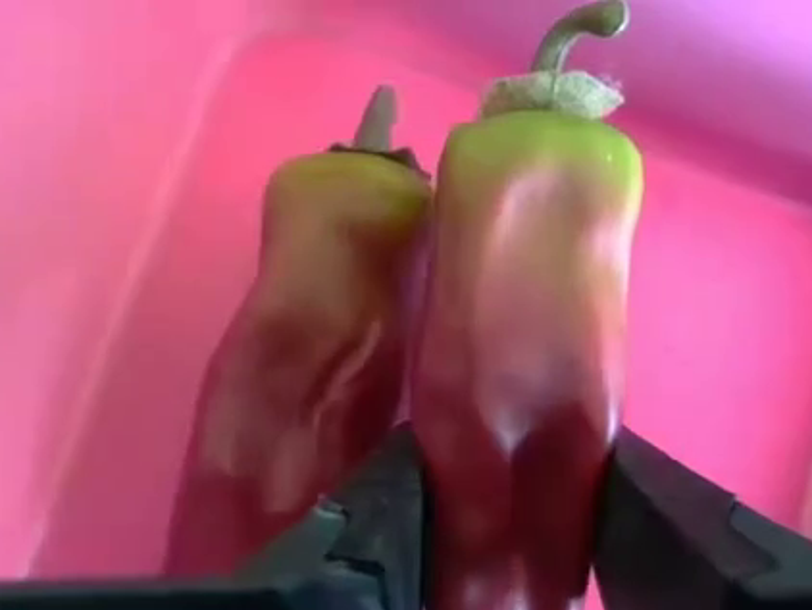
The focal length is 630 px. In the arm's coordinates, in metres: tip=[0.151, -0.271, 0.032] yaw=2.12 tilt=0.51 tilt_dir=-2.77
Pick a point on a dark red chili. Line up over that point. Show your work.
Dark red chili: at (524, 328)
Spot straight below the gripper: (507, 454)
Offset right in the picture ≈ -0.003 m
Offset up in the picture ≈ 0.017 m
Picture right, in the arm's axes = (cos(yaw), sin(yaw)) = (cos(2.12), sin(2.12)) = (-0.522, 0.853)
Picture up, in the arm's axes = (-sin(yaw), cos(yaw)) = (-0.853, -0.522)
Move = offset right × picture right + offset up × picture up = -0.003 × (-0.522, 0.853) + 0.017 × (-0.853, -0.522) = (-0.013, -0.011) m
New position = tip + move = (0.151, -0.271) + (-0.013, -0.011) = (0.138, -0.282) m
Distance to move = √((-0.013)² + (-0.011)²) = 0.017 m
Already lined up (within 0.02 m)? 0.017 < 0.02, so yes
